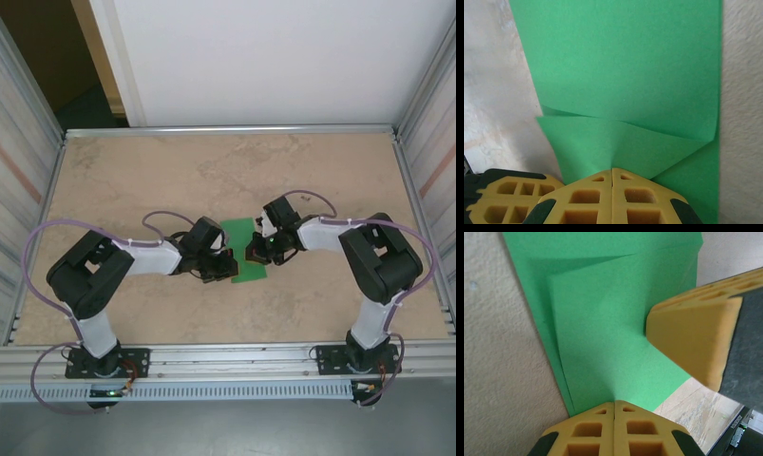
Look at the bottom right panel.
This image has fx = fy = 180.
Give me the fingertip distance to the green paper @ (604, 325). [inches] 1.8in
